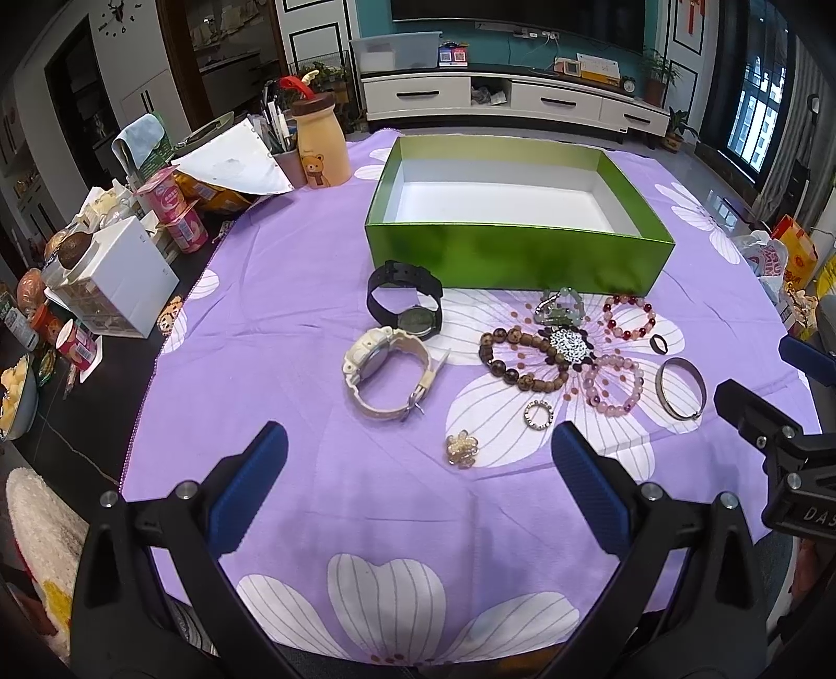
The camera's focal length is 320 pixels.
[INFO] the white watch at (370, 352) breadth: 61 mm.
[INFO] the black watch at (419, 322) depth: 265 mm.
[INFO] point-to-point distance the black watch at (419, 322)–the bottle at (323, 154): 298 mm.
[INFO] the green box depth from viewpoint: 396 mm.
